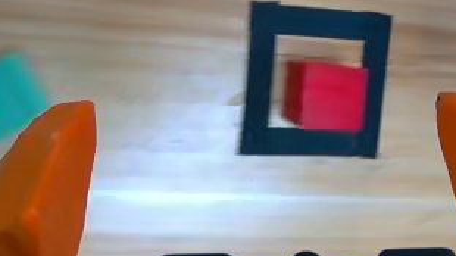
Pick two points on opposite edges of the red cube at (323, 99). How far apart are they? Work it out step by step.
True size ≈ 4.1 cm
Opposite edges: (321, 130), (327, 64)
Size in the image = √((327 - 321)² + (130 - 64)²) = 66 px
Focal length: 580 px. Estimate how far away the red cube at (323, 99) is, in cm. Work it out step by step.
Distance from the camera = focal length × true size / size in the image = 580 × 4.1 / 66 = 36.0 cm
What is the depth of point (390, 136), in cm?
41.1
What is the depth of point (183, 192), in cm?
38.5
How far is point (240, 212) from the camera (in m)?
0.39
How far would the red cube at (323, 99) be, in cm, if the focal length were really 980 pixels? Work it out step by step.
Distance from the camera = focal length × true size / size in the image = 980 × 4.1 / 66 = 60.9 cm
